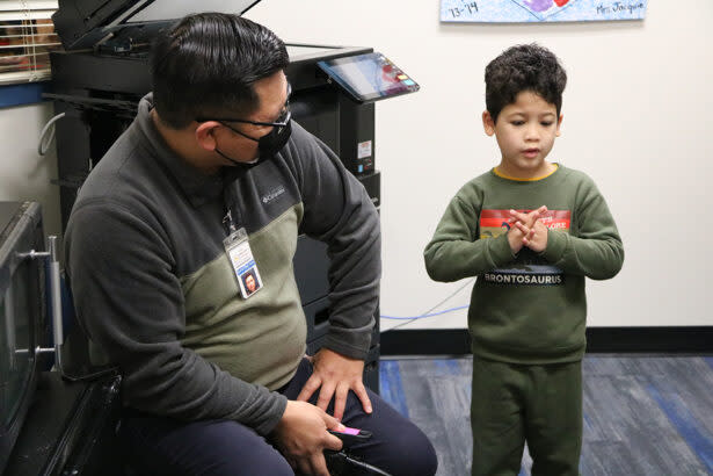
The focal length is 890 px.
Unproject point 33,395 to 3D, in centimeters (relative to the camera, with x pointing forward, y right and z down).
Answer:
(149, -54, 26)

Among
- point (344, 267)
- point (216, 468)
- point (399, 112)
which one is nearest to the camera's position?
point (216, 468)

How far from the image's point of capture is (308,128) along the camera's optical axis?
207cm

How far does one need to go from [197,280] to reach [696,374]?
201 cm

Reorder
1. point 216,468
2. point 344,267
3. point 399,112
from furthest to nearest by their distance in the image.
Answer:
point 399,112
point 344,267
point 216,468

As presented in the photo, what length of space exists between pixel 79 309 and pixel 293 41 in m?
1.53

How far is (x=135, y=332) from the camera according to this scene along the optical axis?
4.33ft

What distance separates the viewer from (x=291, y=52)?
7.21ft

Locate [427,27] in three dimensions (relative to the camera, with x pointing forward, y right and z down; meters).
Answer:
(2.69, 0.21, -0.64)

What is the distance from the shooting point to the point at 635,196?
2859 millimetres

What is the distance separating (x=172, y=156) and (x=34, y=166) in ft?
2.86

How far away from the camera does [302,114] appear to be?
80.7 inches

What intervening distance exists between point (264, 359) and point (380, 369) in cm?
148

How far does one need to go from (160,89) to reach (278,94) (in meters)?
0.18

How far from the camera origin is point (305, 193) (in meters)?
1.61

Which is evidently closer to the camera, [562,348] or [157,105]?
[157,105]

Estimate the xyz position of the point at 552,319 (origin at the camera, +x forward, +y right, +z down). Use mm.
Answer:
(1757, 386, 161)

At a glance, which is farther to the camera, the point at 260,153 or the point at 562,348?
the point at 562,348

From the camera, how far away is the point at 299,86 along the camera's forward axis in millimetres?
1999

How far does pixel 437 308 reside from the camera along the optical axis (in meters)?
2.95

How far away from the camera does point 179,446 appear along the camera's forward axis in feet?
4.46

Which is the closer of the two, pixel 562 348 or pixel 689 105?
pixel 562 348

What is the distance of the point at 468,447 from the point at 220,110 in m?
1.38
